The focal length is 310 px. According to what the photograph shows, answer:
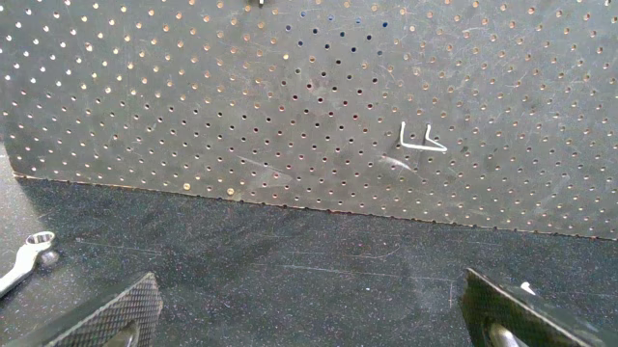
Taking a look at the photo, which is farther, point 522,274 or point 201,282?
point 522,274

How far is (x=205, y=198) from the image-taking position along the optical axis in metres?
0.379

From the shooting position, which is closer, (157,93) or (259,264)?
(259,264)

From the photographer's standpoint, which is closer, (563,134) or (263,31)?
(263,31)

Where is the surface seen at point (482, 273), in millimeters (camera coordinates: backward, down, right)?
(-315, 100, 182)

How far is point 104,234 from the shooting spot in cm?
30.9

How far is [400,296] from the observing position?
0.919 ft

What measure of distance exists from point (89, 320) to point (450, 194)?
1.207ft

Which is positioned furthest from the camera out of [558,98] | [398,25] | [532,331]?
[558,98]

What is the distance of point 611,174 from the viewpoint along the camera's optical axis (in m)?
0.344

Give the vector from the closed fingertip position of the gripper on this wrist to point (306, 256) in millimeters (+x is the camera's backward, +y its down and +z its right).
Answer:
(-216, 47, 4)

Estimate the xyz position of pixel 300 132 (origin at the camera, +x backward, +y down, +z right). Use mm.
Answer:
(-340, -45, -2)

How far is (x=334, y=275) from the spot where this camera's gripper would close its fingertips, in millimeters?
209

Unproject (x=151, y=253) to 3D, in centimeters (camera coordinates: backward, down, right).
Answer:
(-29.4, 7.5, -14.3)

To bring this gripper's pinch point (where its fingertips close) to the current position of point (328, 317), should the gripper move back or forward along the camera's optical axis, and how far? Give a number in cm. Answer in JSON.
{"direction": "forward", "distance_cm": 15.9}

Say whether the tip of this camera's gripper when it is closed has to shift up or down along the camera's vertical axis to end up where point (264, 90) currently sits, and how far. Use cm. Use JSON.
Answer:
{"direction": "up", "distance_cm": 12.2}

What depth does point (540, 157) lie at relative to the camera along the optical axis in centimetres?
34.0

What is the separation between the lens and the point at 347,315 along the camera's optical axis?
0.258 metres

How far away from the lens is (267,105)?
12.92 inches

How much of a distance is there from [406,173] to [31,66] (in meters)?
0.414

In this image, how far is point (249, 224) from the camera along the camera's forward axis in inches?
13.63

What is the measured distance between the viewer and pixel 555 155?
33.8 cm

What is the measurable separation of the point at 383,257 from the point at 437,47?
0.214 meters

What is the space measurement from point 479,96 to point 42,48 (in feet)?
1.455

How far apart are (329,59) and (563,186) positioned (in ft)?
0.990

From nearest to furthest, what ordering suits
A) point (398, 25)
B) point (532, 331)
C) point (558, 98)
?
point (532, 331) → point (398, 25) → point (558, 98)

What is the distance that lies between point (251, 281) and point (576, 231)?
0.392 m
